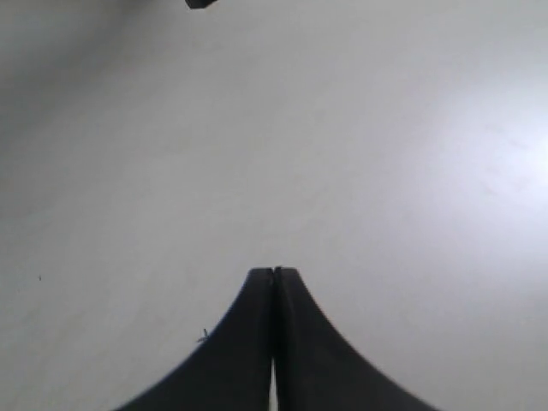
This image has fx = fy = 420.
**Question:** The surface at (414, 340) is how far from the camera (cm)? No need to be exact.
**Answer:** 23 cm

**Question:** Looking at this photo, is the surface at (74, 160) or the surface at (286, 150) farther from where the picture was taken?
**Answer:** the surface at (286, 150)

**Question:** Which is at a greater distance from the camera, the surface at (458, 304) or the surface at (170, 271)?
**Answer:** the surface at (458, 304)

